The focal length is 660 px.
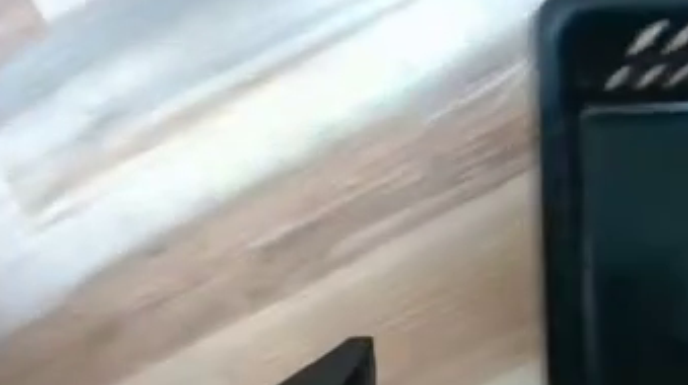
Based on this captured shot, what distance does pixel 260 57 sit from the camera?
7.92 inches

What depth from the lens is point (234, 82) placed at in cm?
20.3

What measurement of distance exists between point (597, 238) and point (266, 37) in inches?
4.39

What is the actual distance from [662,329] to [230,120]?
5.53 inches

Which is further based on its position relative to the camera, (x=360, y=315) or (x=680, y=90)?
(x=360, y=315)

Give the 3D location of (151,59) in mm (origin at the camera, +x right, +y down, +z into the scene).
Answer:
(-55, -39, 209)

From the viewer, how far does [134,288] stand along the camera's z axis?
21.4 cm

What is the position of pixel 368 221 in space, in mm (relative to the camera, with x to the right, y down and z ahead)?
(8, 9, 197)

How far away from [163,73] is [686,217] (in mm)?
158

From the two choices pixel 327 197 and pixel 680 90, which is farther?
pixel 327 197

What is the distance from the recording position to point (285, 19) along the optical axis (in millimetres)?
199

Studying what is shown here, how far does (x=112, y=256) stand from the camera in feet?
0.705

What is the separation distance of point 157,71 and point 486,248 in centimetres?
11.0

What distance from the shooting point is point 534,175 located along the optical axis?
187 millimetres

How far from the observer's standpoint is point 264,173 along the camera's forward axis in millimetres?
203

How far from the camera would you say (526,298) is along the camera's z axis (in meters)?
0.187

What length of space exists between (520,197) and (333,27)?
73mm

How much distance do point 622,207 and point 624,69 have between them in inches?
1.87

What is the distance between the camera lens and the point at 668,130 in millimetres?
173

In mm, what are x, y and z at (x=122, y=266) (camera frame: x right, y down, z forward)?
(-67, 23, 214)
